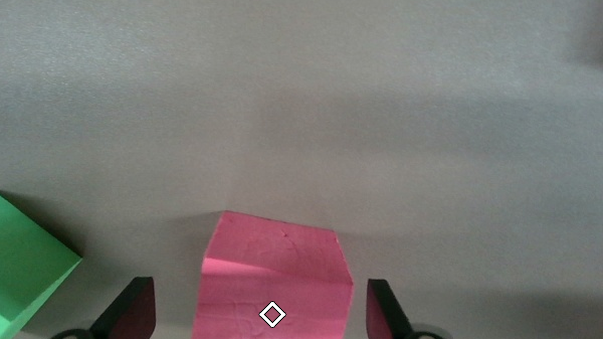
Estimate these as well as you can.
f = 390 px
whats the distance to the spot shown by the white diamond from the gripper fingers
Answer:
0.011 m
